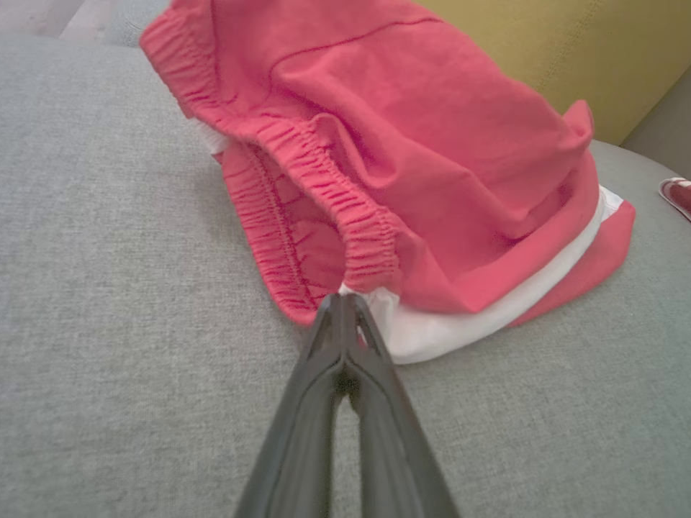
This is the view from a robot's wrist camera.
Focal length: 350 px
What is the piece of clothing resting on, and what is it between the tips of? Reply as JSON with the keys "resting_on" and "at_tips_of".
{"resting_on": "grey fabric surface", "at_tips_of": "gripper"}
Distance, the spot at (52, 450) to the garment at (429, 165)?
0.146m
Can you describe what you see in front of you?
A crumpled pinkish-red garment with white parts and gathered, elasticated edges lies on a grey fabric surface. The tips of your grey gripper are at its near edge. Behind it is something mustard yellow, and a small part of a red and white object shows at the right edge.
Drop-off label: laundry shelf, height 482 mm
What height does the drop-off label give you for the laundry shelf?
482 mm
Which is farther from the spot the photo was taken from, the spot at (52, 450) or the garment at (429, 165)?
The garment at (429, 165)
